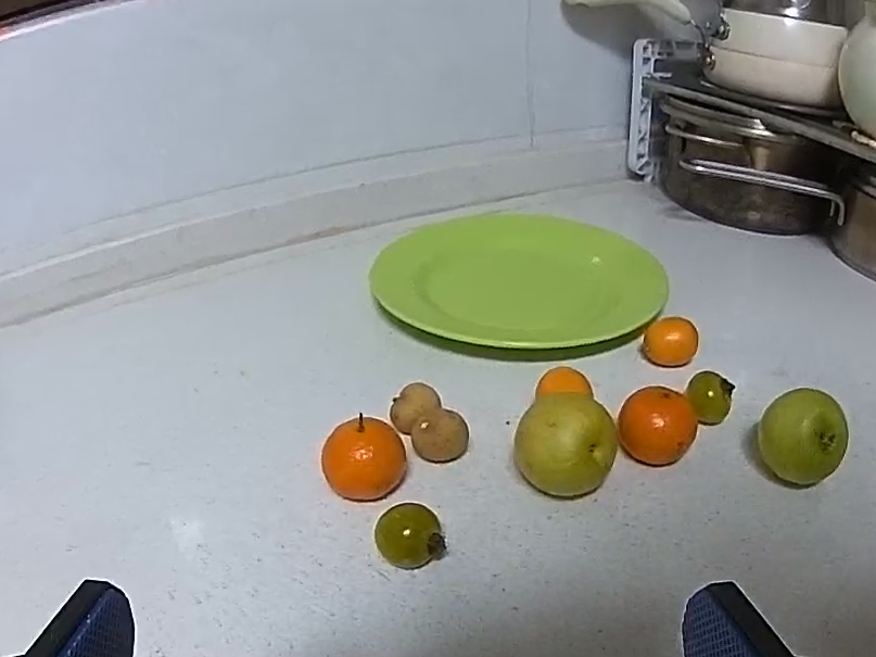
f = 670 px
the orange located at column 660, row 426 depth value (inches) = 12.5
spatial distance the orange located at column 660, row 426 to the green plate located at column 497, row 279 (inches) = 8.7
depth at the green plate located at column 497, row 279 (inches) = 19.9
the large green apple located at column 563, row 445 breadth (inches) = 2.0
